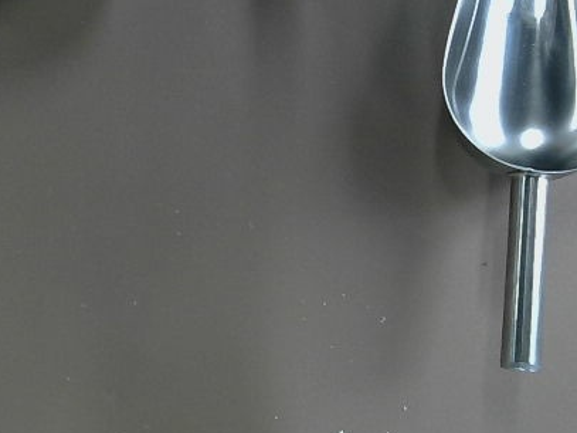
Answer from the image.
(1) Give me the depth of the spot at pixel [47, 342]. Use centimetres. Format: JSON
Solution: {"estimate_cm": 36.6}
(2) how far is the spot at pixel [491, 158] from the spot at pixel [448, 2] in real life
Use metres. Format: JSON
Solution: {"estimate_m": 0.105}
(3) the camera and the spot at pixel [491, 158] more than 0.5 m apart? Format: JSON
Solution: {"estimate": false}
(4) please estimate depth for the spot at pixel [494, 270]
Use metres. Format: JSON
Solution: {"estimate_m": 0.351}
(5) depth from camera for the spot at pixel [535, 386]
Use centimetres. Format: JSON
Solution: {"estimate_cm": 34.7}
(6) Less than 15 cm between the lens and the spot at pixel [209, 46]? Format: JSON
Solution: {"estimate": false}
